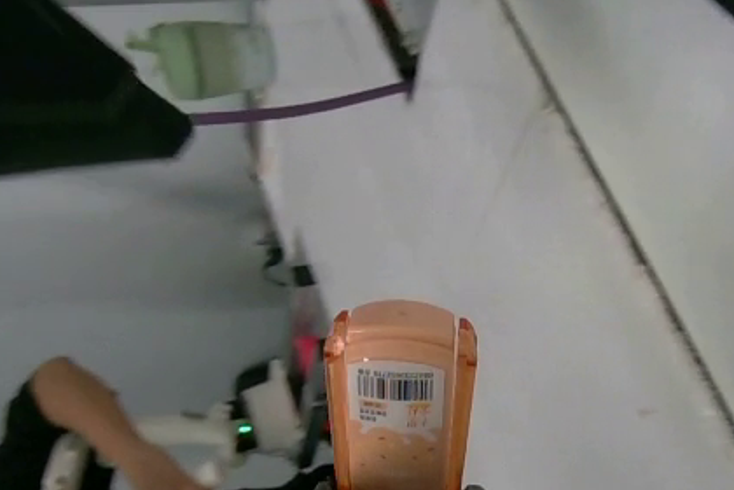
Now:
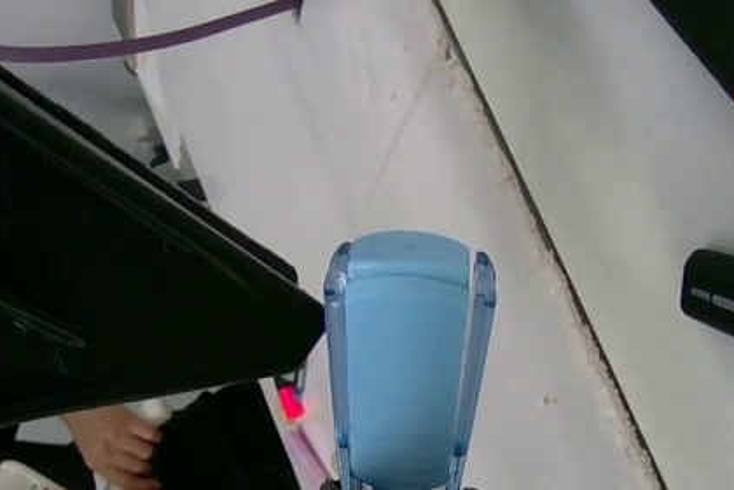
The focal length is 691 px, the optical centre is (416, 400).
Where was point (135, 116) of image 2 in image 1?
[253, 224]
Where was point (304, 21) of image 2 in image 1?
[415, 102]
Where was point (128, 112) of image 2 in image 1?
[247, 222]
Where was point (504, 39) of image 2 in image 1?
[597, 81]
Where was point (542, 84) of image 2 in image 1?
[633, 113]
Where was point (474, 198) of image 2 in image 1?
[570, 228]
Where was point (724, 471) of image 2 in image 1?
out of view
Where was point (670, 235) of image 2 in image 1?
out of view
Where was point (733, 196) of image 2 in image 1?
out of view
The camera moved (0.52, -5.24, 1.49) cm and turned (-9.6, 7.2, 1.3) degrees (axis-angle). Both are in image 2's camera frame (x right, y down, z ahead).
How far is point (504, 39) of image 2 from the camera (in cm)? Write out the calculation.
In image 1: (597, 81)
Lens distortion: small
Without the rotation = (597, 81) rotated by (9.6, -7.2, -1.3) degrees = (511, -66)
Parallax in y = -66 - 39 = -105 px
Pixels from centre = -66 - 400 = -466 px
Depth = (focal length · move down - pixels from centre · move ahead) / parallax = (691 · (-5.24) - (-466) · 1.49) / (-105) = (-3620.84 - (-694.34)) / (-105) = -2926.5 / (-105) = 27.9 cm
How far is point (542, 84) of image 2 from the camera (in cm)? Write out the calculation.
In image 1: (633, 113)
Lens distortion: small
Without the rotation = (633, 113) rotated by (9.6, -7.2, -1.3) degrees = (547, -27)
Parallax in y = -27 - 84 = -111 px
Pixels from centre = -27 - 400 = -427 px
Depth = (focal length · move down - pixels from centre · move ahead) / parallax = (691 · (-5.24) - (-427) · 1.49) / (-111) = (-3620.84 - (-636.23)) / (-111) = -2984.61 / (-111) = 26.9 cm
